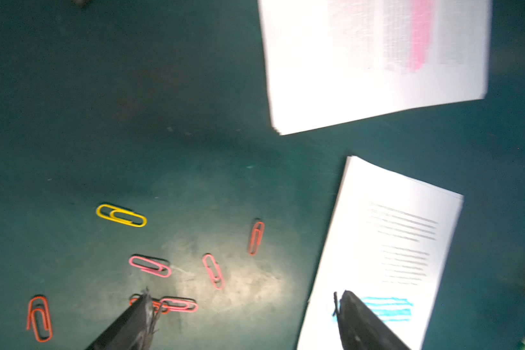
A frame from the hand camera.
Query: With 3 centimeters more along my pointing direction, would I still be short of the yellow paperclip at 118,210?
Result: Yep
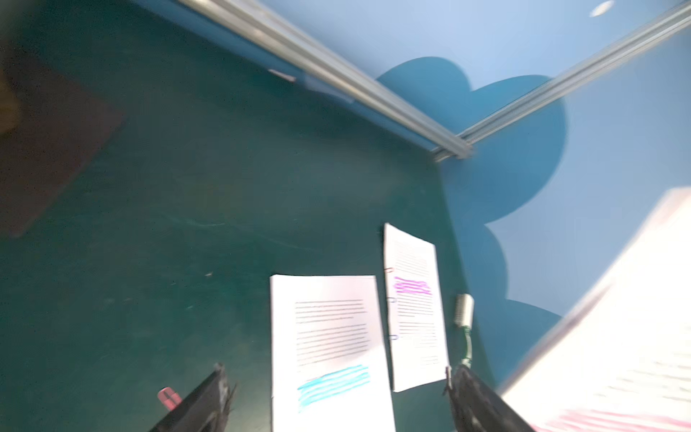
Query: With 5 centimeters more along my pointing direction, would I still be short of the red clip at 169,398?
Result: Yep
